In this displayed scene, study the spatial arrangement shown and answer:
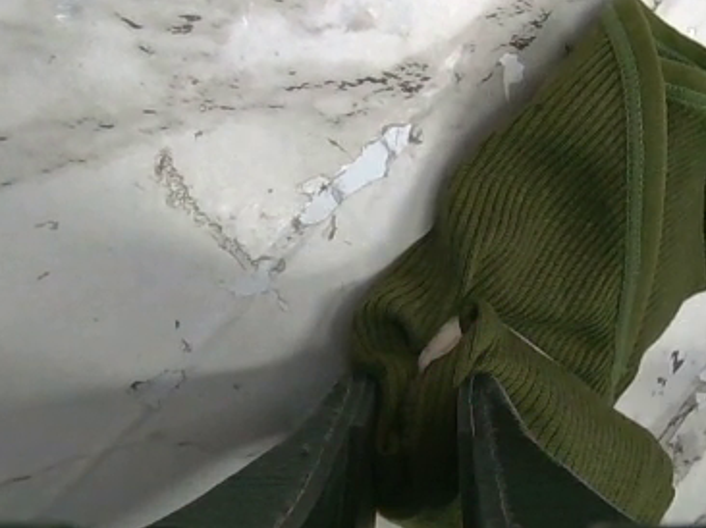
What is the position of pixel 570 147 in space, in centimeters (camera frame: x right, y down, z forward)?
(4.4, -2.4, 14.9)

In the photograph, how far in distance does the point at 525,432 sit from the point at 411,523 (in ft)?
0.17

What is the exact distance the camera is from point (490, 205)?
0.492 ft

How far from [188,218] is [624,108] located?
8.6 cm

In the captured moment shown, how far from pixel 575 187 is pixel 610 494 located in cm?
6.8

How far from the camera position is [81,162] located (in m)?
0.12

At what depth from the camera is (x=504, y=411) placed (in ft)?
0.38

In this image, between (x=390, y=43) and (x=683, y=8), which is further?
(x=683, y=8)

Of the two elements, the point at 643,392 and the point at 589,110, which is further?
the point at 643,392

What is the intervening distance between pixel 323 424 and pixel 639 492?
90mm

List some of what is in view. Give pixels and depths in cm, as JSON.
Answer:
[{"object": "ribbed green cloth", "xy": [602, 212], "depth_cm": 15.1}]

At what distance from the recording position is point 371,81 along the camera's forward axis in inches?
5.58

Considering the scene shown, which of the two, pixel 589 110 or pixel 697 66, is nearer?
pixel 589 110

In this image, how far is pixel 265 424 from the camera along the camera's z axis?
150 millimetres

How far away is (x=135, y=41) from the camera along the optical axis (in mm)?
117

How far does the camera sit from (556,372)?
153 millimetres

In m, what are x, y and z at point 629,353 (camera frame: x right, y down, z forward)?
(0.063, 0.020, 0.166)

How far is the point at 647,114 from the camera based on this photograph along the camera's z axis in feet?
0.48
